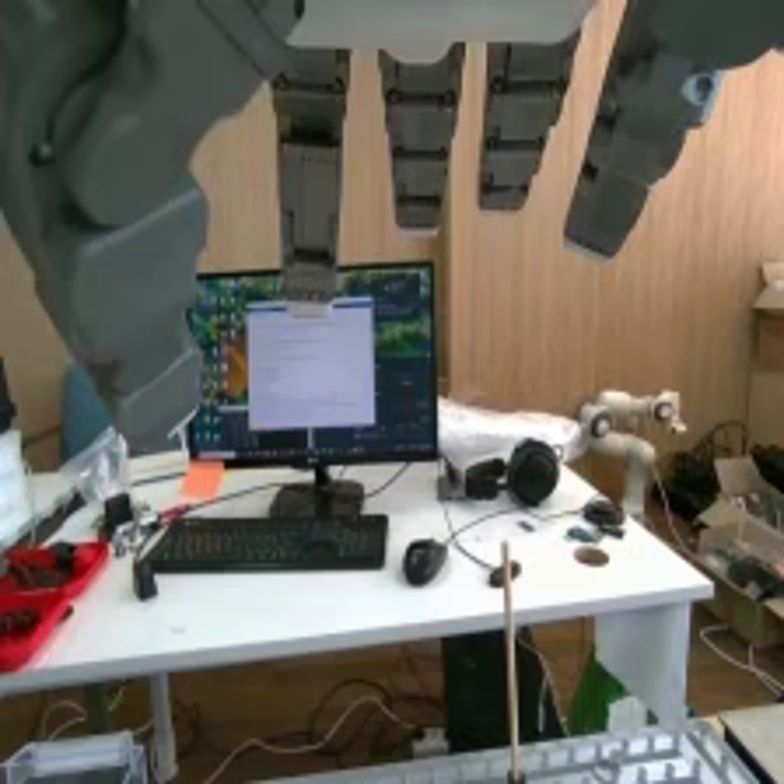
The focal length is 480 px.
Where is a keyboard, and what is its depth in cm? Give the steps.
Position in the image: (271, 547)
Edges: (155, 547), (382, 542)
Span in pixels = √((382 - 155)² + (547 - 542)²) = 227 px
Physical span ≈ 43.1 cm
Depth = focal length · physical span / span in pixels = 480 · 43.1 / 227 = 91.1 cm
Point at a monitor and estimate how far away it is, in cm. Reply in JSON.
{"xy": [316, 376], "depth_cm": 103.6}
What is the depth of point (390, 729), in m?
1.559
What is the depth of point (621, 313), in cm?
287.5
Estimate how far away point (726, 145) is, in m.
2.871
